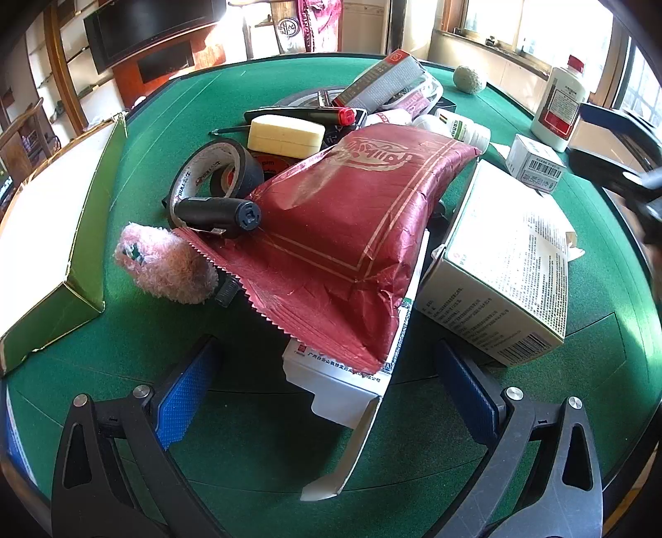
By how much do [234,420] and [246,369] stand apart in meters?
0.03

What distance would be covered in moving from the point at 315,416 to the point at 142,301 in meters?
0.13

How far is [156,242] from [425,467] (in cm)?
16.3

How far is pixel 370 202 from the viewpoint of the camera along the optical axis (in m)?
0.09

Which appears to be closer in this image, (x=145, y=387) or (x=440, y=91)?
(x=145, y=387)

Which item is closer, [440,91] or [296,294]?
[296,294]

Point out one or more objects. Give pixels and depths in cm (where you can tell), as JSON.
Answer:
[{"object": "green felt table", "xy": [248, 455], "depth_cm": 9.1}, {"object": "red foil packet", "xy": [352, 232], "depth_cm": 8.1}, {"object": "black handle", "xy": [219, 211], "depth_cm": 8.7}, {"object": "open green tray box", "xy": [62, 232]}, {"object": "yellow case", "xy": [286, 135], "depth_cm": 12.7}, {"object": "large white box", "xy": [505, 265], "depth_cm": 8.7}]

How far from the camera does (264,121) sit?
0.409 ft

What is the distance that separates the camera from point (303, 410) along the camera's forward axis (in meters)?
0.10

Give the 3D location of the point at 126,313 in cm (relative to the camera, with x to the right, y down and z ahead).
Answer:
(-13.0, 2.9, 12.7)

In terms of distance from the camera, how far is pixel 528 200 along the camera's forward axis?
0.11 metres

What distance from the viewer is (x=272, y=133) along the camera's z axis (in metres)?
0.13

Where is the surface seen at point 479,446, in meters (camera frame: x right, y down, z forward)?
(0.077, 0.090, 0.089)

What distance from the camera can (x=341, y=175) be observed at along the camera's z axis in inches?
3.88

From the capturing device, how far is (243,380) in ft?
0.36

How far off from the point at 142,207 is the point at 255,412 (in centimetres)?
19.4

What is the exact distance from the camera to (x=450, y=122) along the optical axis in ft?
0.62

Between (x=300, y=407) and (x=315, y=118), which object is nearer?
(x=300, y=407)
